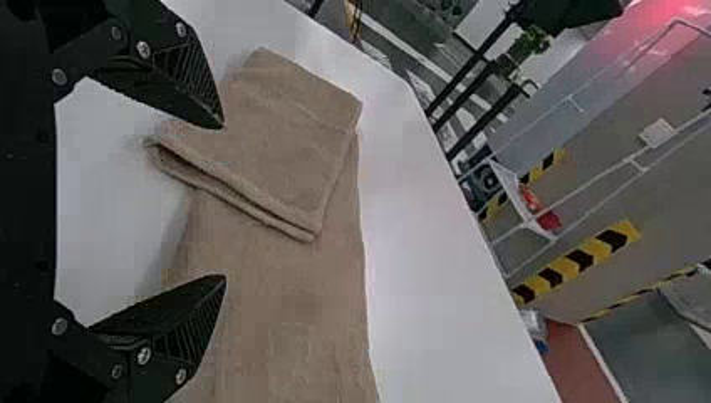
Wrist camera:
depth from camera for point (x=482, y=328)
Give it in m. Digits only.
0.42

Please tell me the depth of point (x=535, y=101) as seen from the camera. Give it in m. Digits only.
2.55

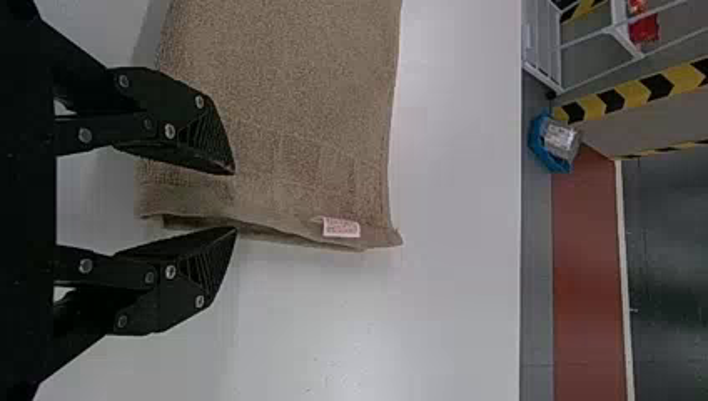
depth from camera for point (x=234, y=214)
Give it in m. Digits only.
0.21

Please tell me the depth of point (x=458, y=121) as seen from the camera. Give it in m. Digits only.
0.35

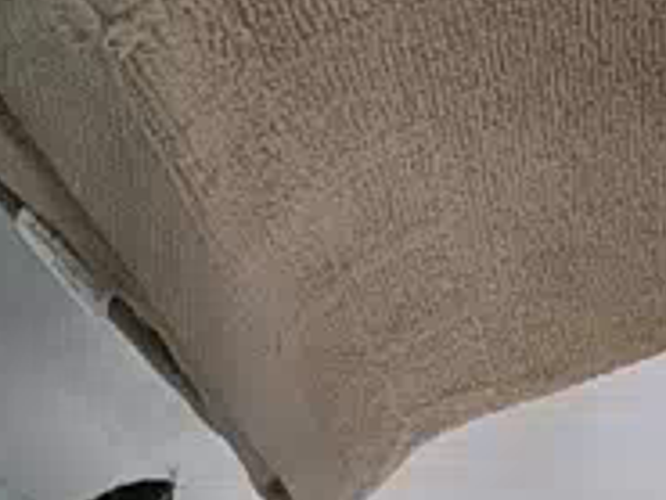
depth from camera for point (x=513, y=383)
Give it in m. Digits only.
0.25

Please tell me the depth of point (x=567, y=217) as seen from the camera. Give it in m. Digits only.
0.21

